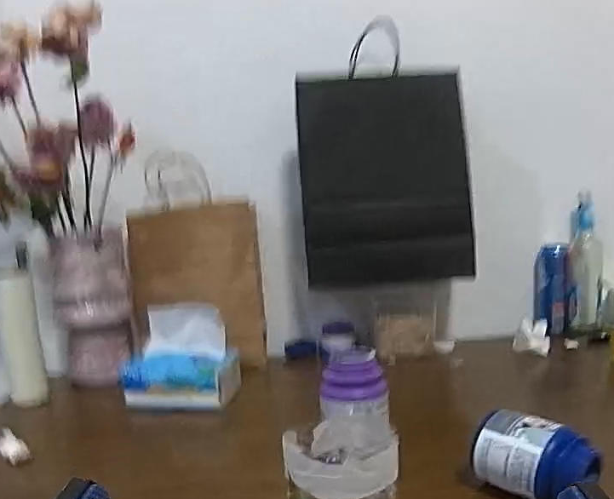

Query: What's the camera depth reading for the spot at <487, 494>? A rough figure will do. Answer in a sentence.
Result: It's about 0.37 m away.
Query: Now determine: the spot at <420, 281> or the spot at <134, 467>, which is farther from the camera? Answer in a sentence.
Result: That would be the spot at <420, 281>.
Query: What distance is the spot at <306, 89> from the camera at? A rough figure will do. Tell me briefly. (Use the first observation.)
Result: About 0.75 m.
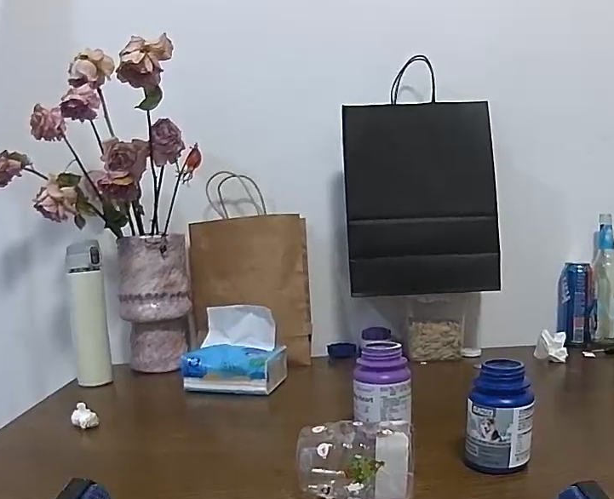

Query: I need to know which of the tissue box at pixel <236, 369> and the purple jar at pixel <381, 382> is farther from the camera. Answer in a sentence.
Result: The tissue box, it's more distant.
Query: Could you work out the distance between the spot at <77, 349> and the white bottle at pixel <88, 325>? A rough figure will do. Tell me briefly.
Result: 0.05 m
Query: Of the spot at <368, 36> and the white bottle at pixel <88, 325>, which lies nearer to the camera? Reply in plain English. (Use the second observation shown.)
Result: The white bottle at pixel <88, 325>, by the look of it.
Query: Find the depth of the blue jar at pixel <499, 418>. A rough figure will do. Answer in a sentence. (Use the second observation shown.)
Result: I'd estimate 0.42 m.
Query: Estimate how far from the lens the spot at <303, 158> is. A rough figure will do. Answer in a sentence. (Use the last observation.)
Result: The camera is 0.96 m from the spot at <303, 158>.
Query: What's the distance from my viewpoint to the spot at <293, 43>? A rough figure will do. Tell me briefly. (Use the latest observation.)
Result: About 0.96 m.
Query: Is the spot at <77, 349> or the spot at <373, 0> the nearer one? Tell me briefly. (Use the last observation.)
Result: Should be the spot at <77, 349>.
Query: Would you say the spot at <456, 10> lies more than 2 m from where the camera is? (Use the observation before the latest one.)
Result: Nope
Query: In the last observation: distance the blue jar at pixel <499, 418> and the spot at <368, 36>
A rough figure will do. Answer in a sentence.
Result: My estimate is 0.78 m.
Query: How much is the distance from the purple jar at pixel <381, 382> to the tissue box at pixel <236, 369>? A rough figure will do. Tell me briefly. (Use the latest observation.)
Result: Approximately 0.26 m.
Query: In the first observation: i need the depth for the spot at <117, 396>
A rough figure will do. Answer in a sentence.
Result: I'd say 0.69 m.
